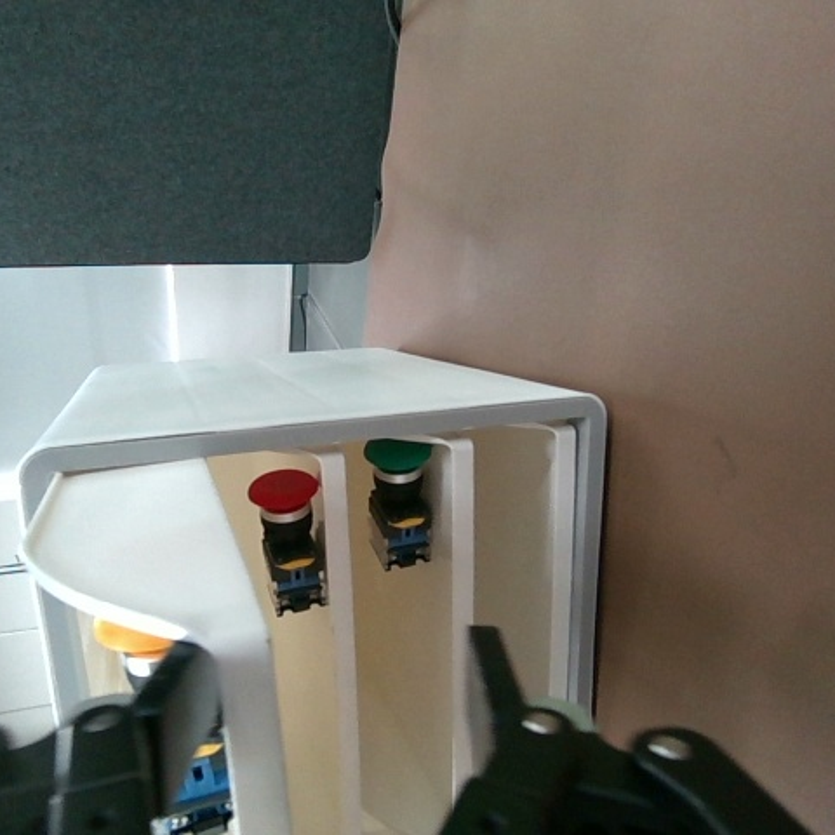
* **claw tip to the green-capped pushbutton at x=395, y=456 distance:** 21.9 cm.
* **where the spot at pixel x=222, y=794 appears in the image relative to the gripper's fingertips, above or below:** Below.
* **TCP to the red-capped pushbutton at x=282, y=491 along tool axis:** 20.6 cm.
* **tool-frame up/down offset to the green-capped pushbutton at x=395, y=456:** Up: 2.6 cm.
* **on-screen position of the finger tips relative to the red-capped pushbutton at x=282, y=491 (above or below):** Below.
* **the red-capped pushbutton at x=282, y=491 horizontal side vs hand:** Left.
